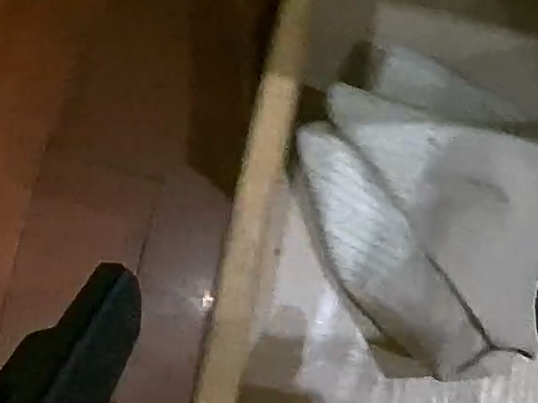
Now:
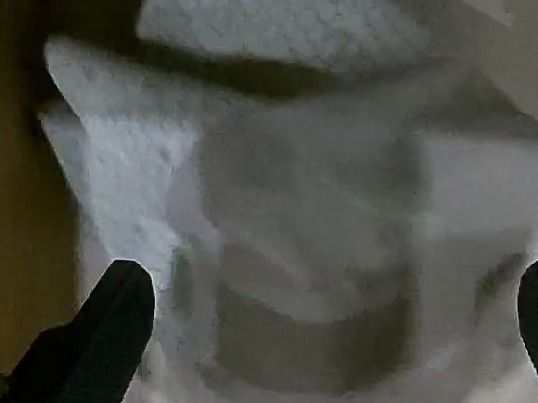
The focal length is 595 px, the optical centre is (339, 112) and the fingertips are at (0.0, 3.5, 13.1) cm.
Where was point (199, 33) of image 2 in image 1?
[416, 98]
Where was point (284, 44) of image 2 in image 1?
[463, 110]
